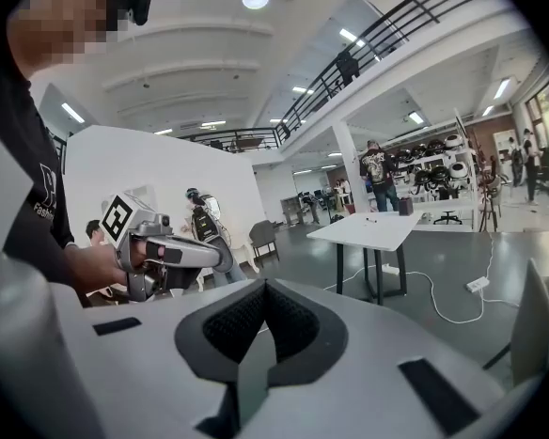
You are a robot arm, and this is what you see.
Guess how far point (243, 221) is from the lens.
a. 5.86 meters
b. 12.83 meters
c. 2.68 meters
c
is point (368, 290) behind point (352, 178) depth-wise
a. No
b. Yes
a
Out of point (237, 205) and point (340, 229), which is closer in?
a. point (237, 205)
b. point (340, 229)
b
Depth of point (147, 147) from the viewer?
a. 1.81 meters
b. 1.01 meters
a
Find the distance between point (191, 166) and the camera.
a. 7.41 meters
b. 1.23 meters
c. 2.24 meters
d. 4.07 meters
c
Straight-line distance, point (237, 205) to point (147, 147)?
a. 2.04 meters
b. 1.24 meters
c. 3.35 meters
a
